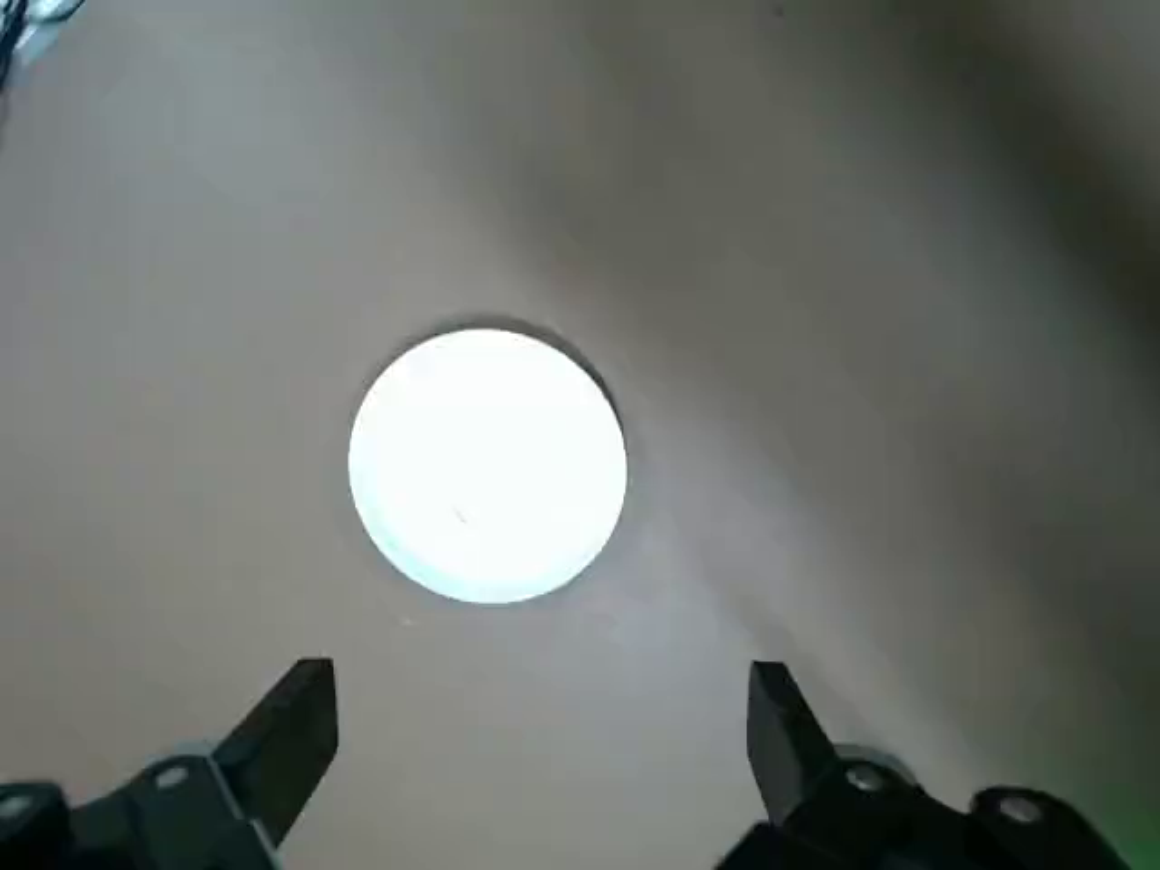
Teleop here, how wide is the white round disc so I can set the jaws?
185 millimetres
